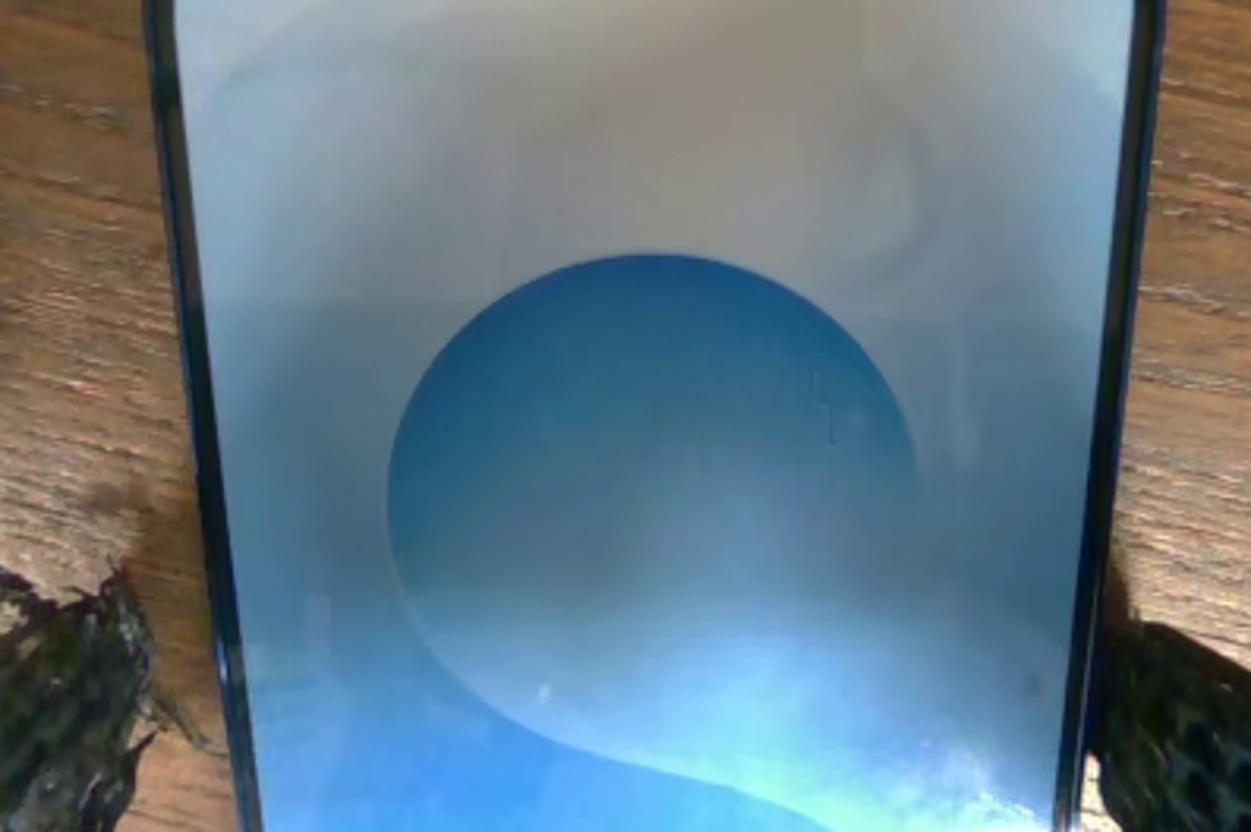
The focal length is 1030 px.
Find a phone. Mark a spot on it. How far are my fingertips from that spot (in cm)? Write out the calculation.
Where the fingertips would meet: pixel (625, 669), depth ≈ 9.5 cm
Phone: pixel (657, 152), depth ≈ 7.5 cm
Ahead = object depth - fingertip depth = 7.5 - 9.5 = -2.0 cm
Right of the fingertips ≈ 0.3 cm
Down from the fingertips ≈ -4.5 cm
Distance = sqrt(ahead^2 + right^2 + down^2) = sqrt((-2.0)^2 + 0.3^2 + (-4.5)^2) = 4.9 cm
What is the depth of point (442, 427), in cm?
8.1
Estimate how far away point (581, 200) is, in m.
0.076
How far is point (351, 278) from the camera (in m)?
0.078
